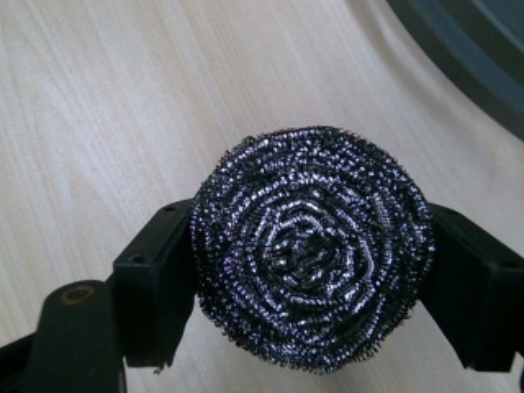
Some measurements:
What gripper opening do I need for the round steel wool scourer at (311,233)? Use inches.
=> That'd be about 2.2 in.
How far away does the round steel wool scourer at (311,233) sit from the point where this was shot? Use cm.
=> Looks like 7.7 cm.
